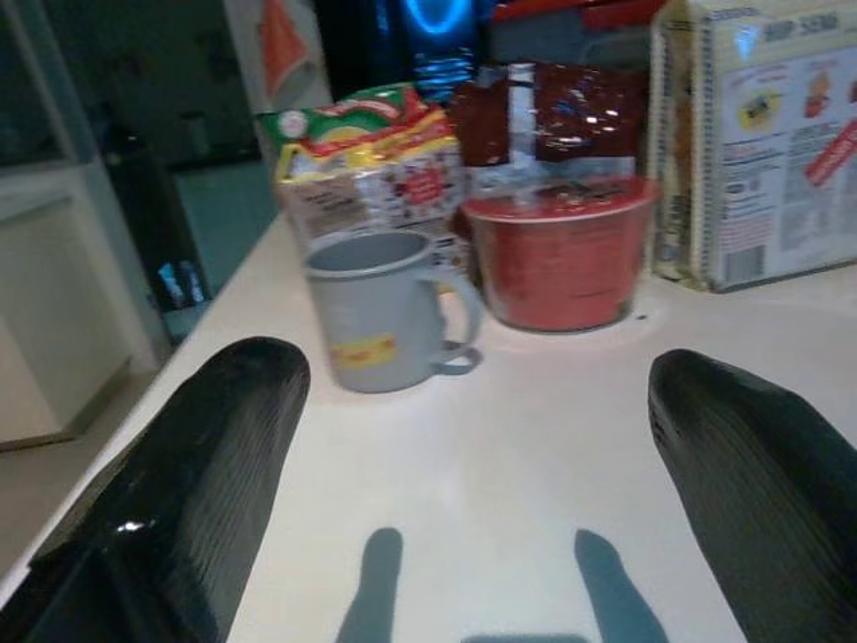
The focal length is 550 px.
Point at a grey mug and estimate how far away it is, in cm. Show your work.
Pixel: (372, 281)
Endpoints: (323, 327), (471, 288)
Apparent size = √((471 - 323)² + (327 - 288)²) = 153 px
Physical size ≈ 8.9 cm
Depth = focal length · physical size / apparent size = 550 · 8.9 / 153 = 32.0 cm
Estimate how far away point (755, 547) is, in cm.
7.0
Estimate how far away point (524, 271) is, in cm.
35.0
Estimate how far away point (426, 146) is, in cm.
41.5
